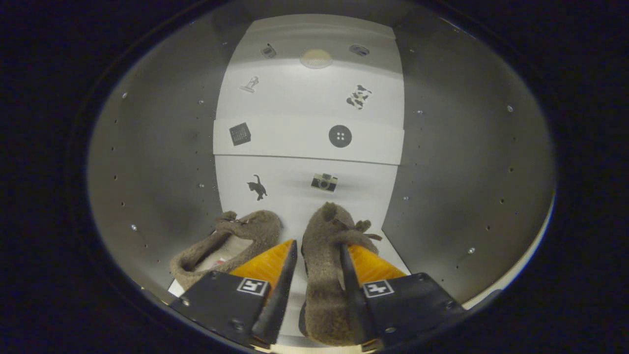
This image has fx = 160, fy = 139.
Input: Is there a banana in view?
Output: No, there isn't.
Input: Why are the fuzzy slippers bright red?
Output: The fuzzy slippers aren't bright red; they are a brownish grey.
Input: How much distance separates the camera from the cat at (257, 187)?
Output: 0.259 metres
Input: How far into the scene is the button at (340, 136), counting from the camera?
Output: 0.245 metres
Input: Which would the camera see as farther away: point (319, 194) or point (370, 285)?
Output: point (319, 194)
Input: How much further from the lens than point (425, 130) is the spot at (239, 133)?
Output: 0.050 metres
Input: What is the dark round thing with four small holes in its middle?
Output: It looks like a picture of a button.
